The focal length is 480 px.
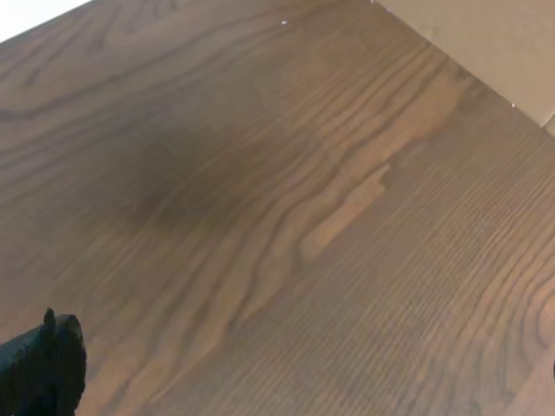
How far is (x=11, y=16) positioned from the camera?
45.6cm

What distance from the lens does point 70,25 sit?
18.89 inches

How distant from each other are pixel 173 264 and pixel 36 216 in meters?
0.116

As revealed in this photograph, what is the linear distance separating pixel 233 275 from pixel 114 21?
293mm

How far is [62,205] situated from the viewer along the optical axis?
0.396m

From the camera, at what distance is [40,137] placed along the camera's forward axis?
0.422 m

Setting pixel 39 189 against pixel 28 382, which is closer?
pixel 28 382

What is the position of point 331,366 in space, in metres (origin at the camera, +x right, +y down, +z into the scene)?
(0.040, 0.115, 0.352)

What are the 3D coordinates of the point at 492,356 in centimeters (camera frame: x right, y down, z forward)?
(16.6, 11.4, 36.1)

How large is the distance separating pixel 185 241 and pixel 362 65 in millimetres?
254

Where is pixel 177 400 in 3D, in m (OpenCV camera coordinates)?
(-0.066, 0.130, 0.338)

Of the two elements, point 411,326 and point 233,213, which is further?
point 233,213

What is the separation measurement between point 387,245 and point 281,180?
106mm

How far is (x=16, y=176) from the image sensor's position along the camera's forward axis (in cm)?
40.5

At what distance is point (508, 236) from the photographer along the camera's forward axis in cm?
40.6

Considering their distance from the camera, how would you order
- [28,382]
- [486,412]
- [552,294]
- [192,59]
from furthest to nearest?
[192,59], [552,294], [486,412], [28,382]

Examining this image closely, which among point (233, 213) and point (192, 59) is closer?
point (233, 213)

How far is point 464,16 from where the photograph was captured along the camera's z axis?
451 millimetres

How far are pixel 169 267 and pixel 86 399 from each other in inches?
4.01

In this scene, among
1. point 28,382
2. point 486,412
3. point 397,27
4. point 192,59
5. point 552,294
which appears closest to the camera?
point 28,382

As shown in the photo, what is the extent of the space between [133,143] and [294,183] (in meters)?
0.144

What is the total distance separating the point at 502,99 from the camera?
0.475 meters

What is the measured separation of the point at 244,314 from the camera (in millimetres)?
365
